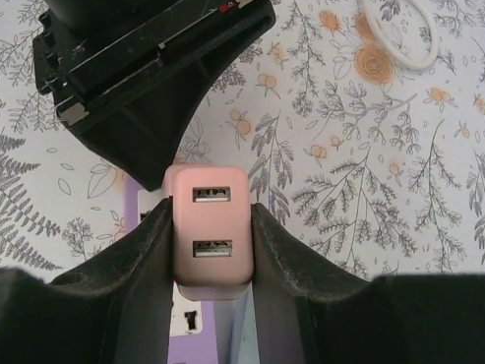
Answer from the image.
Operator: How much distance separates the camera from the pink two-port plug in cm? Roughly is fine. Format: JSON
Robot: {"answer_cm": 12}
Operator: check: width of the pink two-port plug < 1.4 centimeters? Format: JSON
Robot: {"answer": false}
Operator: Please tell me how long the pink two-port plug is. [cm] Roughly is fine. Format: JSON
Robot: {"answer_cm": 4}
